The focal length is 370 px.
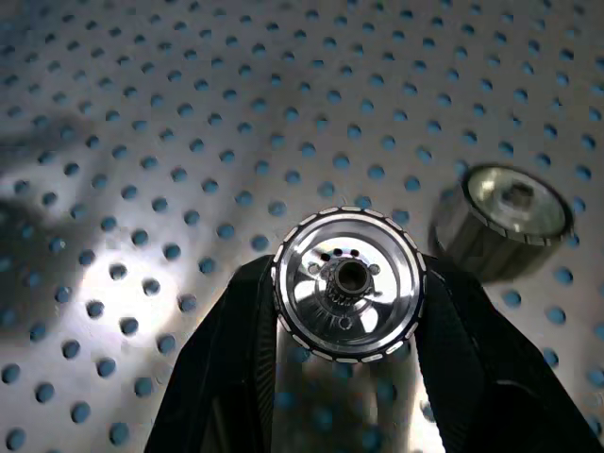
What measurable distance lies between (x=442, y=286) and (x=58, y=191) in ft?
0.532

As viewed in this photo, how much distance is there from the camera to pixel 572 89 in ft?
0.571

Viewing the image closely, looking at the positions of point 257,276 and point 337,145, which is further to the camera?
point 337,145

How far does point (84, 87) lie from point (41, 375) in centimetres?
13.6

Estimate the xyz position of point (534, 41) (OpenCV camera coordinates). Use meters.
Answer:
(0.121, -0.094, 0.186)

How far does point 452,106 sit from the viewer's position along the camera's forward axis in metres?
0.172

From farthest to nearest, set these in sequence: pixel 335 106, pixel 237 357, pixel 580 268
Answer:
pixel 335 106 > pixel 580 268 > pixel 237 357

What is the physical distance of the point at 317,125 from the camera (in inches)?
6.69

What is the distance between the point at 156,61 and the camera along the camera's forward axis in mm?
191

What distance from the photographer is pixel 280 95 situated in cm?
17.7

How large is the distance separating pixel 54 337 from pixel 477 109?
0.660ft

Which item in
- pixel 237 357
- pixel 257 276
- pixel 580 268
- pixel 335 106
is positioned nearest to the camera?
pixel 237 357

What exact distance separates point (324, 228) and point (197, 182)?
0.084 meters

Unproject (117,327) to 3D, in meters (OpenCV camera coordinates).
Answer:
(-0.066, 0.037, 0.138)

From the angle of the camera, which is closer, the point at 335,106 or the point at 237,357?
the point at 237,357

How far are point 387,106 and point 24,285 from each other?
0.172 metres

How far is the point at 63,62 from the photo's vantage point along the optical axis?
19.4 centimetres

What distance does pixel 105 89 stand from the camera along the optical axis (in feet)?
0.609

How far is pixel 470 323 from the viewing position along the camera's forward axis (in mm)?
67

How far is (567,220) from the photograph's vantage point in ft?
0.397

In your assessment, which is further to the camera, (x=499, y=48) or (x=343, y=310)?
(x=499, y=48)

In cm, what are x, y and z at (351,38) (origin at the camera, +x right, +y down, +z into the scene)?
(2.9, -9.7, 19.1)

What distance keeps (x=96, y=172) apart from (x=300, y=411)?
0.132 meters
